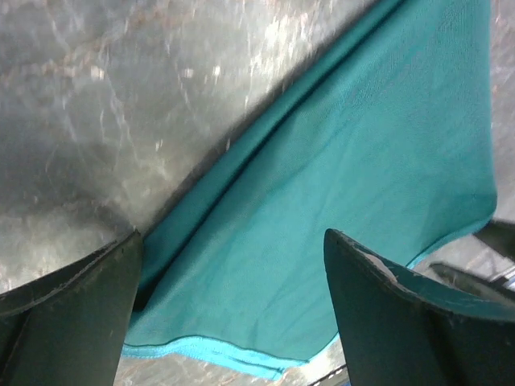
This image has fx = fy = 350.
- measured fingertip distance to the cloth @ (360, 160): 3.6 inches
